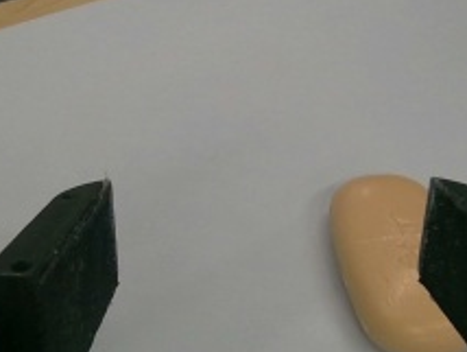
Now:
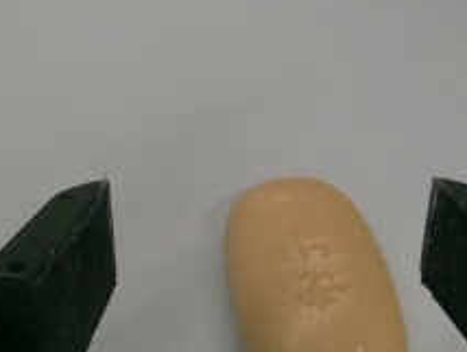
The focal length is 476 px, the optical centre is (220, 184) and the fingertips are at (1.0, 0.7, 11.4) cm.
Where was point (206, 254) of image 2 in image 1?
[309, 232]
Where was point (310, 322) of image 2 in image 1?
[411, 279]
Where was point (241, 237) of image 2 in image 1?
[346, 216]
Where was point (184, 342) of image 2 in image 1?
[297, 296]
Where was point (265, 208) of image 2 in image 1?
[365, 195]
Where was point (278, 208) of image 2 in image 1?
[375, 196]
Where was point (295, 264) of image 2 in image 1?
[395, 237]
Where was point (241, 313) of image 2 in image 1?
[348, 273]
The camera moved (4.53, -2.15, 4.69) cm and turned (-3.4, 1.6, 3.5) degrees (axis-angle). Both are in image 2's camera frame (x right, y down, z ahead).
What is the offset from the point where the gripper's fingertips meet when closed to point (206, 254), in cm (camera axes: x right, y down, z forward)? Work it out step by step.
Match in image 1: (309, 232)
Lens distortion: small
Corrected for the turn = (309, 232) rotated by (3.4, -1.6, -3.5) degrees = (297, 198)
Disparity in x = 297 - 206 = 91 px
Pixels from centre = 297 - 220 = 77 px
Depth = (focal length · move right - pixels from centre · move ahead) / disparity = (476 · 4.53 - 77 · 4.69) / 91 = (2156.28 - 361.13) / 91 = 1795.15 / 91 = 19.7 cm
Right of the camera = (x - centre x) · depth / focal length = (206 - 220) · 19.7 / 476 = -0.6 cm
Down from the camera = (y - centre y) · depth / focal length = (254 - 184) · 19.7 / 476 = 2.9 cm
Offset = (right, down, depth) - fingertips = (-0.6, 2.9, 19.7) - (1.0, 0.7, 11.4) = (-1.6, 2.2, 8.3) cm
Between the fingers? no
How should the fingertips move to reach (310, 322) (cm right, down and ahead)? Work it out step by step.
Match in image 1: (411, 279)
Lens distortion: small
Corrected for the turn = (411, 279) rotated by (3.4, -1.6, -3.5) degrees = (399, 238)
Disparity in x = 399 - 310 = 89 px
Pixels from centre = 399 - 220 = 179 px
Depth = (focal length · move right - pixels from centre · move ahead) / disparity = (476 · 4.53 - 179 · 4.69) / 89 = (2156.28 - 839.51) / 89 = 1316.77 / 89 = 14.8 cm
Right of the camera = (x - centre x) · depth / focal length = (310 - 220) · 14.8 / 476 = 2.8 cm
Down from the camera = (y - centre y) · depth / focal length = (322 - 184) · 14.8 / 476 = 4.3 cm
Offset = (right, down, depth) - fingertips = (2.8, 4.3, 14.8) - (1.0, 0.7, 11.4) = (1.8, 3.6, 3.4) cm
Between the fingers? no
